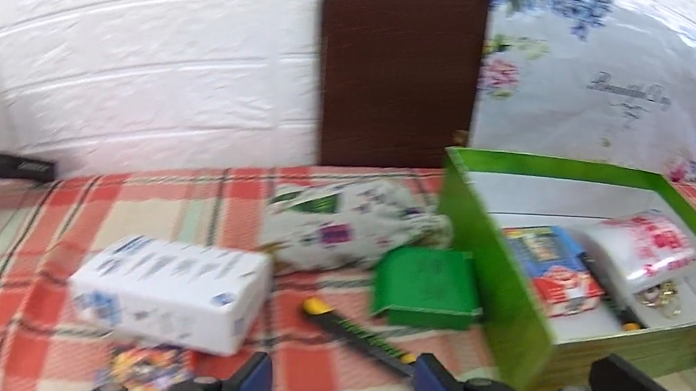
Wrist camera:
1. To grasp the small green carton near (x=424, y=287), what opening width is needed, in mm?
69 millimetres.
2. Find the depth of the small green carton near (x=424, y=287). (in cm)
27.7 centimetres.
